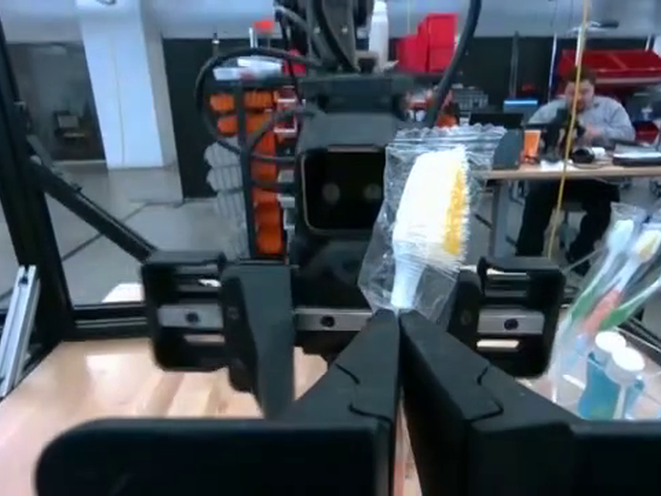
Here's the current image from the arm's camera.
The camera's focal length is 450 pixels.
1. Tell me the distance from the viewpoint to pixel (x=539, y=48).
About 437.8cm from the camera.
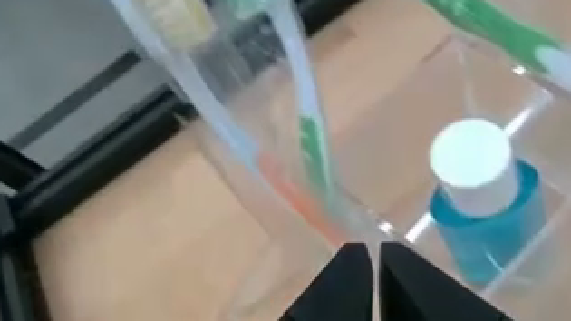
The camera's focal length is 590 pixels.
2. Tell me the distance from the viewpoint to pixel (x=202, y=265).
About 29.3cm from the camera.
